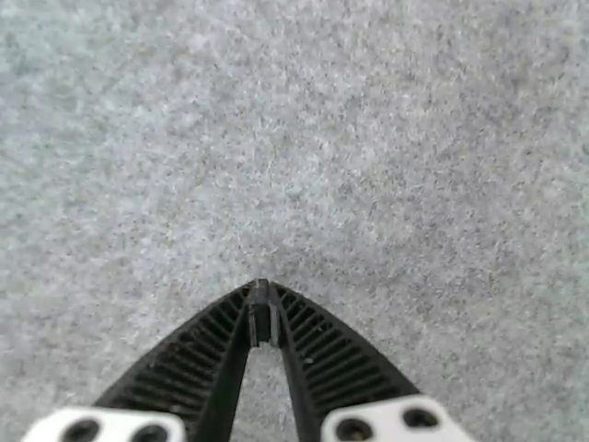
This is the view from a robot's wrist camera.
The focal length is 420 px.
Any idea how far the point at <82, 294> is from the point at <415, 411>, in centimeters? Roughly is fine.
10
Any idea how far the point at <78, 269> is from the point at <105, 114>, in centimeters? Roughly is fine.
5
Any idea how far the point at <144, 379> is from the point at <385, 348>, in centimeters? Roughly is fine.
9
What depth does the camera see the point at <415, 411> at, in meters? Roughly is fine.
0.07
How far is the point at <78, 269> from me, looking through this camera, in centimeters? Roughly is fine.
13
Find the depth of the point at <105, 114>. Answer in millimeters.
129
